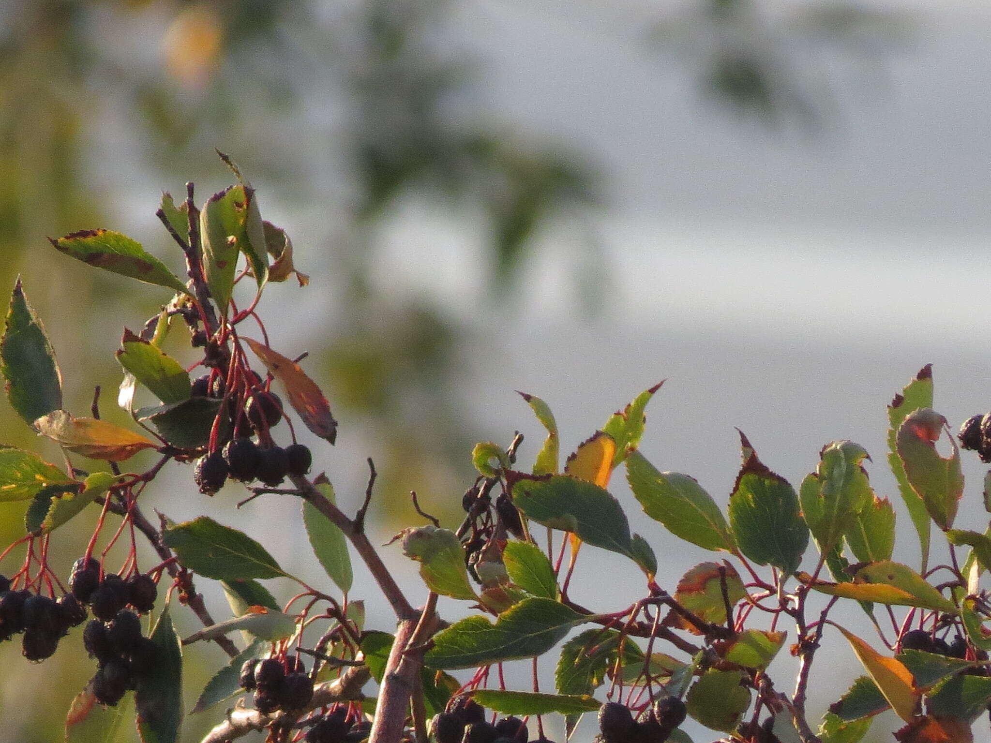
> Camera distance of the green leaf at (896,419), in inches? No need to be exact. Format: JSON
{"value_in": 21}
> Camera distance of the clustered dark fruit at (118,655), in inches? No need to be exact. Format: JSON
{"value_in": 21}
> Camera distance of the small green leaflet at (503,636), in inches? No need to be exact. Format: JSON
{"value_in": 19}
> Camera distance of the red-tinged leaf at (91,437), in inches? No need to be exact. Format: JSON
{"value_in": 21}
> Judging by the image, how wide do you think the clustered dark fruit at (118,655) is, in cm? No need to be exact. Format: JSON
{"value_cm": 2}
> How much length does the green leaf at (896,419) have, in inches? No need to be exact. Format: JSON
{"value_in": 2}
